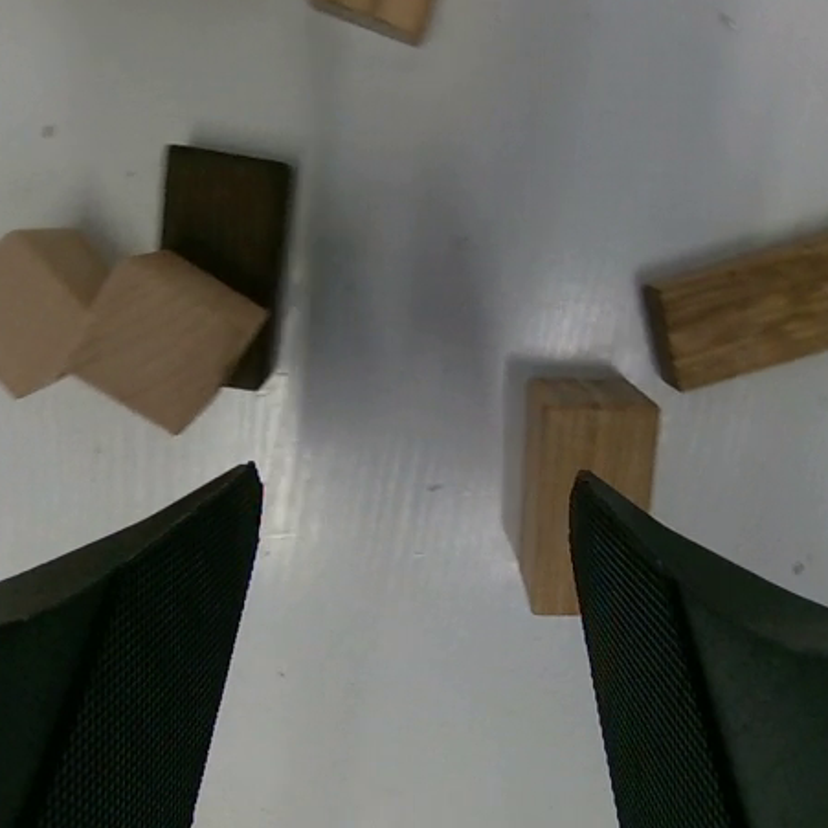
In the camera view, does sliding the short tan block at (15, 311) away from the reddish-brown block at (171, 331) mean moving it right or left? Left
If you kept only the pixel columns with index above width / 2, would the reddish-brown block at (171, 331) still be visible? No
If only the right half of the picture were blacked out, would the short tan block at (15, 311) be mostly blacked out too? No
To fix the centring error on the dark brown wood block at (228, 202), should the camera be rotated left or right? Left
